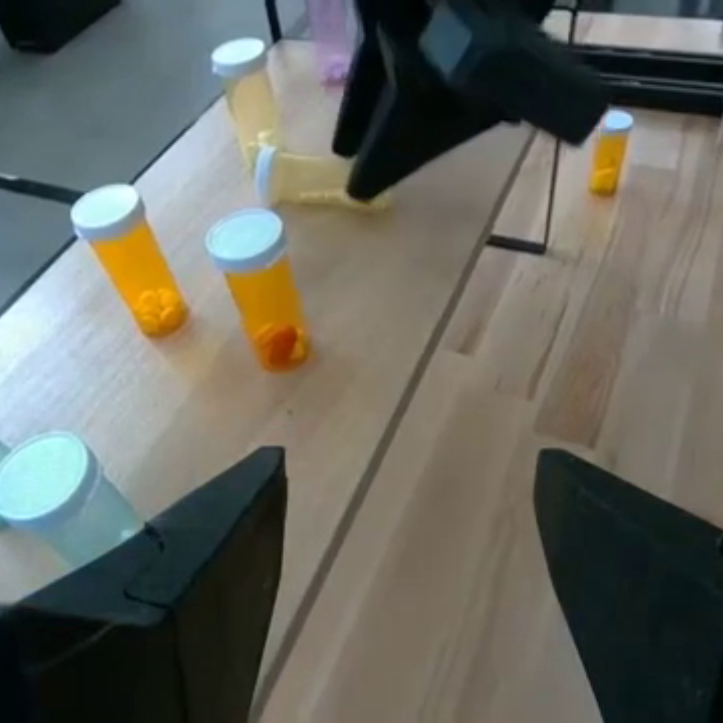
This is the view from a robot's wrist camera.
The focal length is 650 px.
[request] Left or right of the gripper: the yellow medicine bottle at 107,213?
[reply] left
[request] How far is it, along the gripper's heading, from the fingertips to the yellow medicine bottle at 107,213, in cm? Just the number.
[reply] 14.5
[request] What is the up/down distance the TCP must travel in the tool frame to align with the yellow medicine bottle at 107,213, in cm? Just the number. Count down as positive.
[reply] -2.7
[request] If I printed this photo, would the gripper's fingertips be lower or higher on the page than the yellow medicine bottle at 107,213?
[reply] lower
